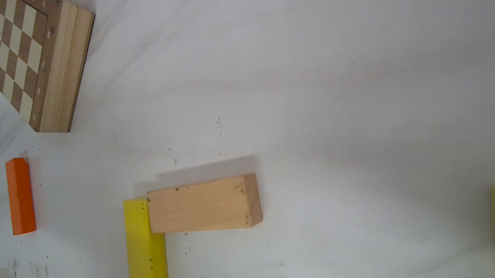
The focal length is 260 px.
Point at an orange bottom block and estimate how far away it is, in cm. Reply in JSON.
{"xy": [17, 165], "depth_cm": 31.8}
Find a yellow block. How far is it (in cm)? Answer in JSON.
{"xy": [144, 243], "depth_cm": 19.3}
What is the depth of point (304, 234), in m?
0.15
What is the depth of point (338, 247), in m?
0.14
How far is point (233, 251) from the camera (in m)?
0.17
